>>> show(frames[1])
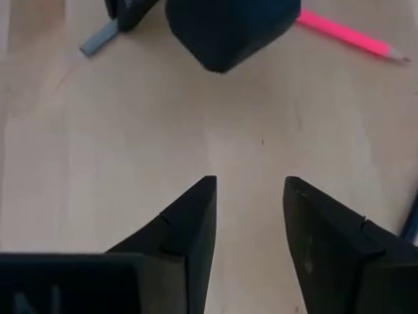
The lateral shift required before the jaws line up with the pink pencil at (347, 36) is 6.8 cm to the right.
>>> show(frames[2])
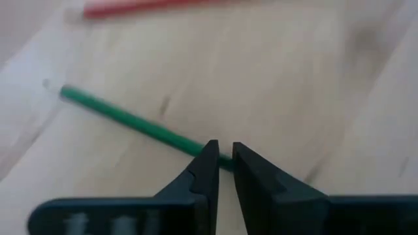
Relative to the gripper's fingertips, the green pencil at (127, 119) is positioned 5.1 cm to the left, 1.8 cm up and 0.2 cm forward.
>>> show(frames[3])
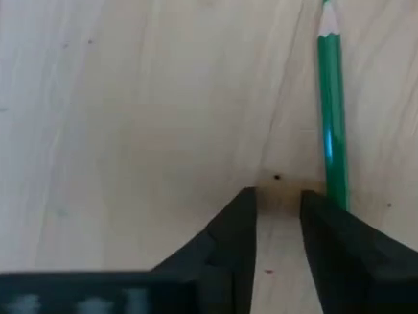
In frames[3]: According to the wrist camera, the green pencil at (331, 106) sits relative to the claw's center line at 4.0 cm up.
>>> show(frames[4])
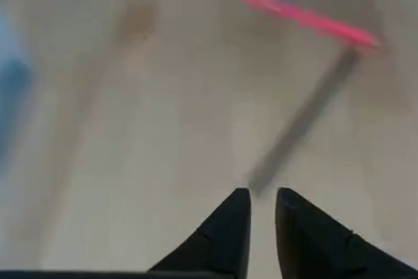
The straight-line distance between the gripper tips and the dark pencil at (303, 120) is 17.8 cm.
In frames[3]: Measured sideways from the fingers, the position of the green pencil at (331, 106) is 0.9 cm to the right.
